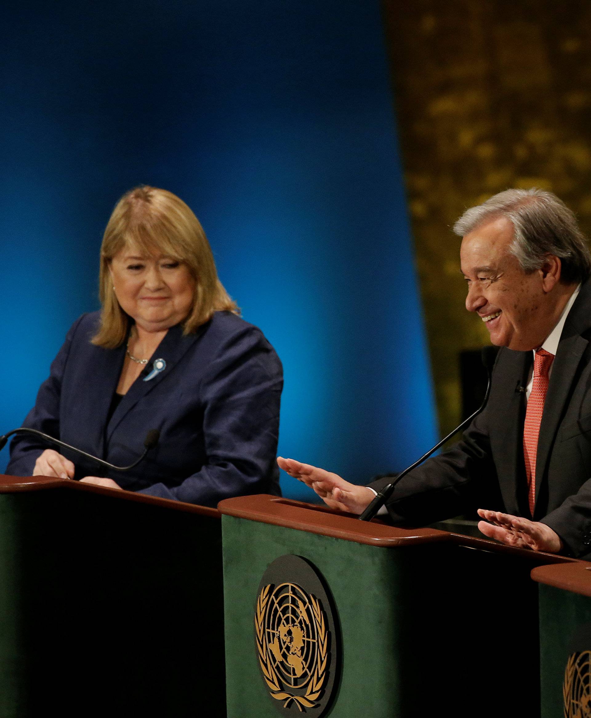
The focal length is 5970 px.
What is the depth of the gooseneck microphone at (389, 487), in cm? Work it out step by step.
Edge pixels: (498, 347), (369, 520)
True size across the view ≈ 30.6 cm
Size in pixels = √((498 - 369)² + (520 - 347)²) = 216 px
Depth = focal length × true size / size in pixels = 5970 × 30.6 / 216 = 845.8 cm
